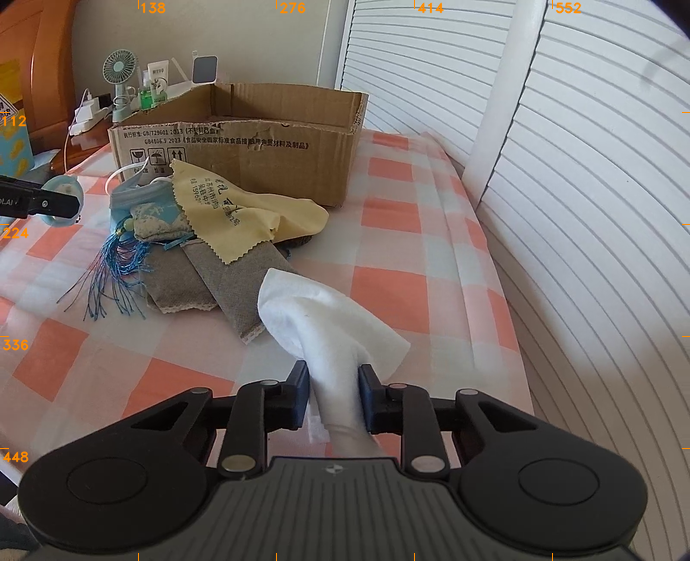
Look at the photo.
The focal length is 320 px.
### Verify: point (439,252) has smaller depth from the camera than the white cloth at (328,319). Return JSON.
{"value": false}

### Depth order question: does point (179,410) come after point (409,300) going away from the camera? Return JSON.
{"value": false}

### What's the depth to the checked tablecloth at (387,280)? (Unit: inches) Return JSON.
{"value_in": 9.2}

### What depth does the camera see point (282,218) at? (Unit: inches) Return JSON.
{"value_in": 8.2}

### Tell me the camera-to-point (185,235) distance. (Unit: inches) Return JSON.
{"value_in": 8.3}

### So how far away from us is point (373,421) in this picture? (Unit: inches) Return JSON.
{"value_in": 4.0}

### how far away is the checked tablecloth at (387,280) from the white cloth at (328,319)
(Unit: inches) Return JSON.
{"value_in": 3.5}

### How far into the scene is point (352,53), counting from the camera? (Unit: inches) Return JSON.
{"value_in": 30.1}

